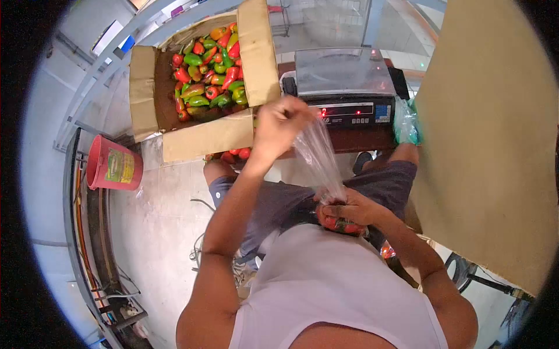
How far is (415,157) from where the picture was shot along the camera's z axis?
48.1 cm

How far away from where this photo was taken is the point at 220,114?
1.749 ft

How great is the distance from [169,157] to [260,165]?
0.341 metres

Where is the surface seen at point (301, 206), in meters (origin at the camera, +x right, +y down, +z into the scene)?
(0.015, 0.116, 0.500)

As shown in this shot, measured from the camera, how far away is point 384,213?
32.5cm

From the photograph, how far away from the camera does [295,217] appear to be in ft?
1.589

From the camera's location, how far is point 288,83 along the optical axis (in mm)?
671

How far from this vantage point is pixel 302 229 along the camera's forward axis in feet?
1.237

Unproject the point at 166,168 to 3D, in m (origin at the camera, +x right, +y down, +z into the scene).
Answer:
(-1.099, 0.032, 1.220)

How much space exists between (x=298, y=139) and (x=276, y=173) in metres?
0.798

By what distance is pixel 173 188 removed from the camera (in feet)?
3.823

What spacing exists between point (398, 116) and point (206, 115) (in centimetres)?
66.3

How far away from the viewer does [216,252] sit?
284 millimetres

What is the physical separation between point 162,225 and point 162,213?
3.90 inches

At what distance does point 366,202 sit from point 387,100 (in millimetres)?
406

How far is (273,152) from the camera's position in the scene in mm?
287

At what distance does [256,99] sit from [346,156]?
0.718 meters

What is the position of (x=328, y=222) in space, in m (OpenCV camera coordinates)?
(0.065, 0.116, 0.346)
